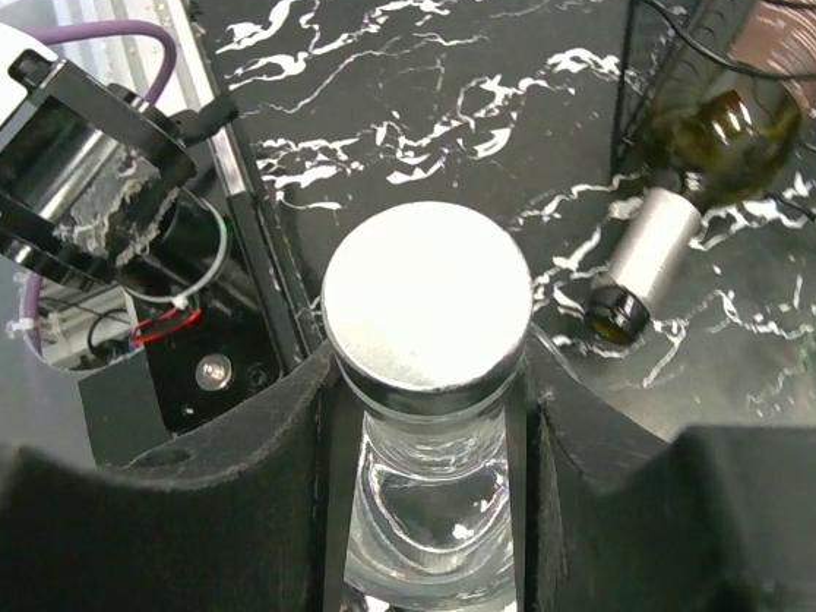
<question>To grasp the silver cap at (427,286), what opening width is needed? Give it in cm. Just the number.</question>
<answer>3.2</answer>
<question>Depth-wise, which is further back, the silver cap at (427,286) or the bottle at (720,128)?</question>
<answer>bottle</answer>
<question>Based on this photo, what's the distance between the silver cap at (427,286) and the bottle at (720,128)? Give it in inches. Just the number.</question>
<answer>9.3</answer>
